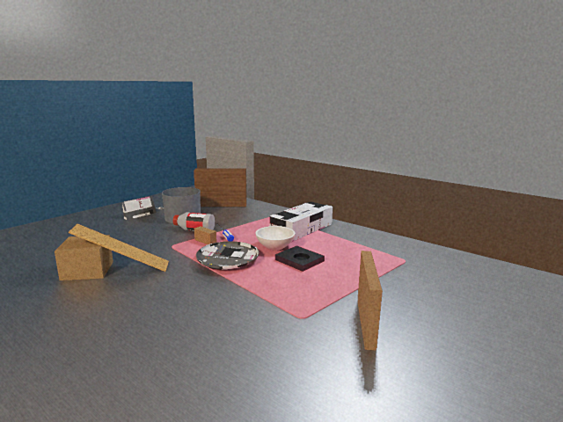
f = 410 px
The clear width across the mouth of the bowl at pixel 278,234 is 9.2 centimetres.
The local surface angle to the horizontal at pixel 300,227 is 90°.
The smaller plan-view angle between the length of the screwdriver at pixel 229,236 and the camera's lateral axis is 66°.
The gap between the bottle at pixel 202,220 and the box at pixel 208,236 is 3.4 centimetres.
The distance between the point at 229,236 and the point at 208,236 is 5.5 centimetres.
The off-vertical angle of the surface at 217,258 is 90°.
